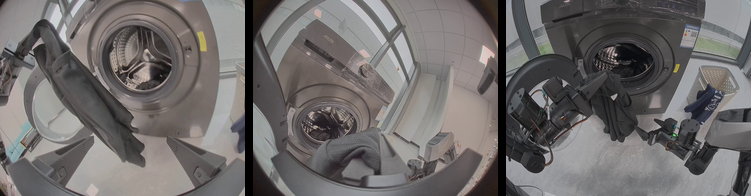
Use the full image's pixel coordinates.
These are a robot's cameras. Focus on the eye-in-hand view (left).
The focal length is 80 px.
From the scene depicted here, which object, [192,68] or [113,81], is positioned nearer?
[192,68]

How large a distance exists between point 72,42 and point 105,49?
0.752 ft

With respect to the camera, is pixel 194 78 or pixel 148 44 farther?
pixel 148 44

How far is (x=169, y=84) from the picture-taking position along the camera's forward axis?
23.5cm

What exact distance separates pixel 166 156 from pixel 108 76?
0.527 metres

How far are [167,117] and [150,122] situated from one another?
10.5cm

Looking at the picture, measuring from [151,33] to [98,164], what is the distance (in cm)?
95.3

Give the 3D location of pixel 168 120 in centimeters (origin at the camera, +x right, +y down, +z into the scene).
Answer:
(21.5, 10.9, 32.2)

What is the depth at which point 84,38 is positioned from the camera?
0.921 feet

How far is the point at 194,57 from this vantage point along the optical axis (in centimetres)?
15.0

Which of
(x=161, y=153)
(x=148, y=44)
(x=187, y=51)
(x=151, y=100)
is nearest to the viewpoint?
(x=187, y=51)

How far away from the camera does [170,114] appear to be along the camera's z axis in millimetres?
296

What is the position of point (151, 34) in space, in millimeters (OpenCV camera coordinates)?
(172, -395, 374)

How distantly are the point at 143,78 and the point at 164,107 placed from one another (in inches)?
13.95

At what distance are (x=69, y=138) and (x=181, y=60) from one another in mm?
507

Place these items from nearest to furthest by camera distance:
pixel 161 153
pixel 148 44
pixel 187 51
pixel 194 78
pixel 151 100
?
pixel 187 51
pixel 194 78
pixel 151 100
pixel 161 153
pixel 148 44

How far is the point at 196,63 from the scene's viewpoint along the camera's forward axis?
153mm

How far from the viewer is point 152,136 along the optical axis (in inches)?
18.17

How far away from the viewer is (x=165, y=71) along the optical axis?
46.1cm

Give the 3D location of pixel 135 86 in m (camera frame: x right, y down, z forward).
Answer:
(0.080, -0.069, 0.463)

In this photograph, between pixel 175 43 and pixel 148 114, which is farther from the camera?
pixel 148 114

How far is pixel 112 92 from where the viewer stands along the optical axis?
41.4 centimetres

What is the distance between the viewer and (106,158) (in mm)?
475
